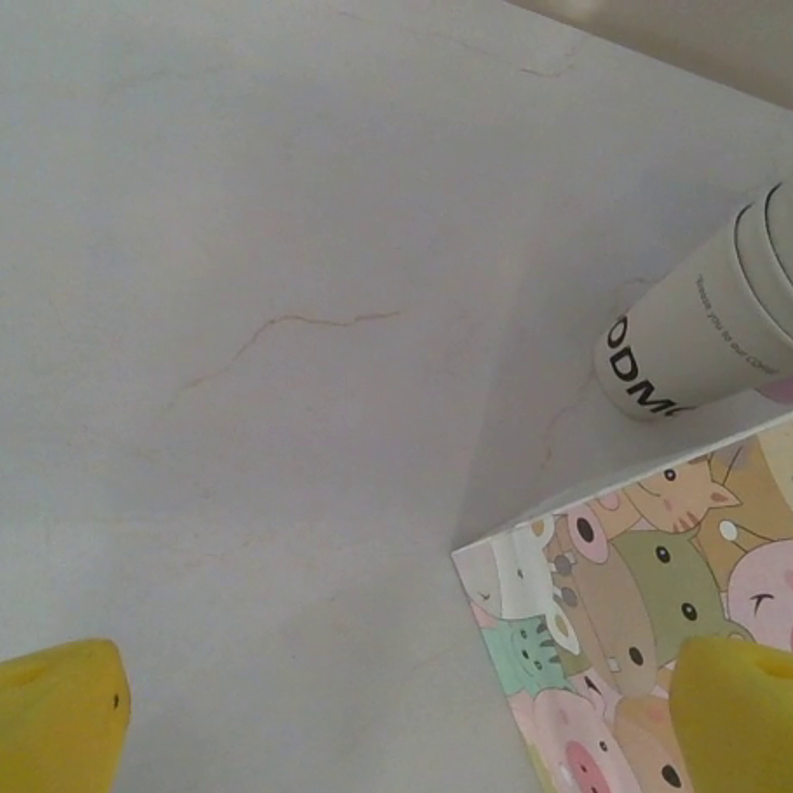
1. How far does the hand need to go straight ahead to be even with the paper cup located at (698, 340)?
About 24.5 cm.
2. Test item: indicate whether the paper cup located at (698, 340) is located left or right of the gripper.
Right.
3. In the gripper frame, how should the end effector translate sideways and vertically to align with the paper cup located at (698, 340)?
14.7 cm to the right, 3.8 cm down.
